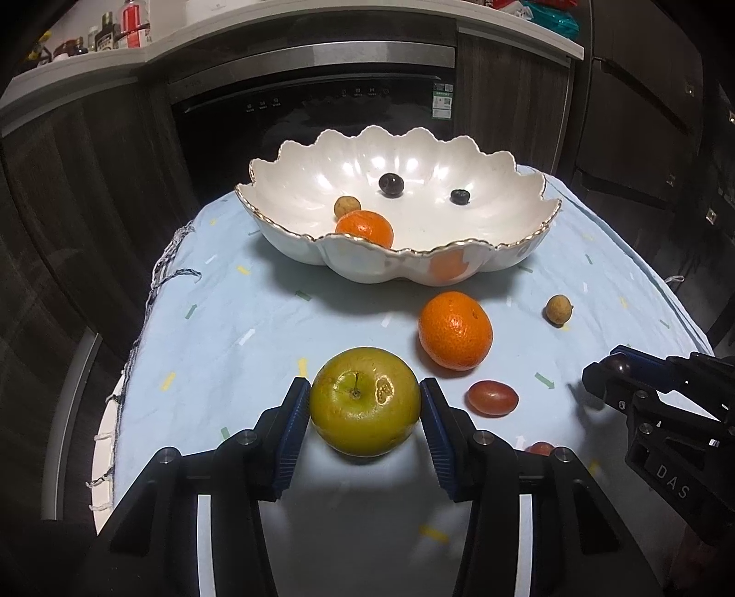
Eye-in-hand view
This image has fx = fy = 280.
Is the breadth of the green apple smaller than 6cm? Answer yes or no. Yes.
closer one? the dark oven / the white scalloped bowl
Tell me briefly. The white scalloped bowl is nearer the lens.
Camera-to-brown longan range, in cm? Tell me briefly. Maybe 16.9cm.
